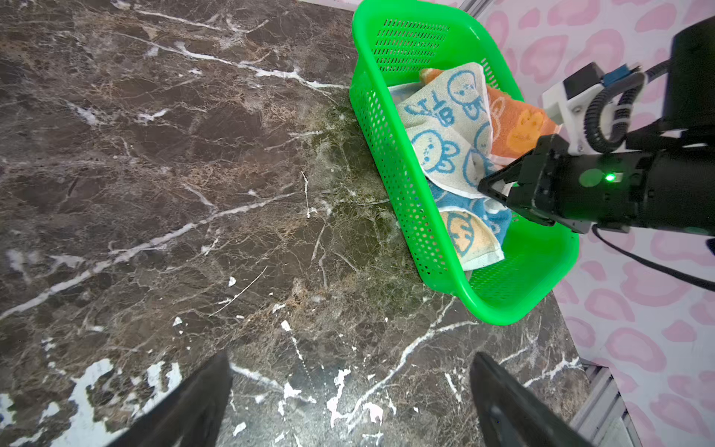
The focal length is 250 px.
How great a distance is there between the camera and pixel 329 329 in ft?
0.903

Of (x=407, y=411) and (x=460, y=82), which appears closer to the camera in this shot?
(x=407, y=411)

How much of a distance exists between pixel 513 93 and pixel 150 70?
0.474 m

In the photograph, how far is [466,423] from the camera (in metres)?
0.319

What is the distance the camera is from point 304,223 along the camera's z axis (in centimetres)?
29.2

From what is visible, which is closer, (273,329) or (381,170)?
(273,329)

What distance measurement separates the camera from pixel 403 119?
1.181 ft

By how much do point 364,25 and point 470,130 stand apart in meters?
0.182

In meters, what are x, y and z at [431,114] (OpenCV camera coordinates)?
(0.116, -0.142, 0.348)

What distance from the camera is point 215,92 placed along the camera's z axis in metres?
0.286

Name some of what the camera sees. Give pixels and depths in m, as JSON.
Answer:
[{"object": "orange towel", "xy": [518, 124], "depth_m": 0.359}, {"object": "blue towel", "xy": [460, 201], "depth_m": 0.342}]

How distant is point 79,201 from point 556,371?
657 mm

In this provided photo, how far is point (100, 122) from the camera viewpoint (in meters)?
0.234

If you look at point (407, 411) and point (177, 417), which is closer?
point (177, 417)

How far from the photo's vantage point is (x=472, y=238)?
335 millimetres

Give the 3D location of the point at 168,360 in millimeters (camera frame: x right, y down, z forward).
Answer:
(-152, 109, 213)

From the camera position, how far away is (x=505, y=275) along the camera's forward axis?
34.1 cm

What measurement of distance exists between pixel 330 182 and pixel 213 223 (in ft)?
0.461
